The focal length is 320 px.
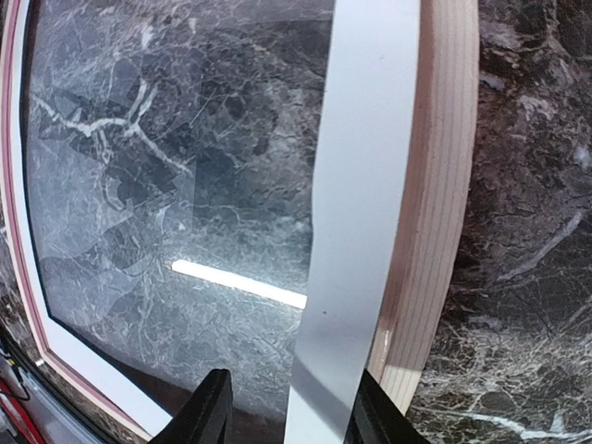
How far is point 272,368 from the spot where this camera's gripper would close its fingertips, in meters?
0.057

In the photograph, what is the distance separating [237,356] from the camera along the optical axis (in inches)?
6.05

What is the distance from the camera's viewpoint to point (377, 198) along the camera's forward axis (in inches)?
3.54

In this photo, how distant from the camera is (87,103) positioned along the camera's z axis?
6.19 inches

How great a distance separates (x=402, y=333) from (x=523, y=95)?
9.8cm

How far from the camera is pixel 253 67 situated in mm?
115

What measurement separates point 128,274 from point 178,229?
0.057 meters

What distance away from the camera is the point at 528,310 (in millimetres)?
95

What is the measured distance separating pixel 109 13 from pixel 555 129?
0.224 meters

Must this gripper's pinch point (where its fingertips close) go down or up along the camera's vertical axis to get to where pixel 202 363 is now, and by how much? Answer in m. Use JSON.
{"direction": "down", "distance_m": 0.030}

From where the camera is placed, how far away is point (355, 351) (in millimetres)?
89

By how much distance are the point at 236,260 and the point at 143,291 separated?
0.074 metres

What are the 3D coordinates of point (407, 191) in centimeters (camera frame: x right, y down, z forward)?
(3.9, -1.0, 9.8)

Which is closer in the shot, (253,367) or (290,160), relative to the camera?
(290,160)

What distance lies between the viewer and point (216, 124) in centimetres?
12.7

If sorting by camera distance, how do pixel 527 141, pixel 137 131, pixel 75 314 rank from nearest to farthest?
pixel 527 141, pixel 137 131, pixel 75 314

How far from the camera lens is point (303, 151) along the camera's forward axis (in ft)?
0.381

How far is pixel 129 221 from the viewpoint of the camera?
0.162 m

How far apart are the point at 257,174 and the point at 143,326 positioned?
0.419 ft

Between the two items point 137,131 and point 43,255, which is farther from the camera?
point 43,255

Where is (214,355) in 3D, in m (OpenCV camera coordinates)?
(-0.040, 0.073, 0.160)

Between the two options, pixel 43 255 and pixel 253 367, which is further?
pixel 43 255

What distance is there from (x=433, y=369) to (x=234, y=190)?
11.5cm

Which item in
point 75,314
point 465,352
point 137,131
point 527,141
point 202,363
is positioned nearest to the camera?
point 527,141

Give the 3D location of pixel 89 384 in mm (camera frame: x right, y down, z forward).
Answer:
(-184, 150, 229)

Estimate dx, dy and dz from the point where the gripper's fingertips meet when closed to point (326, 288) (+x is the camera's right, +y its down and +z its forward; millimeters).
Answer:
(12, -32, 3)

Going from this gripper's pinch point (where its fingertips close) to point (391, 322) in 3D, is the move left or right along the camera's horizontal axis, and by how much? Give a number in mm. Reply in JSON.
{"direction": "right", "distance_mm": 39}
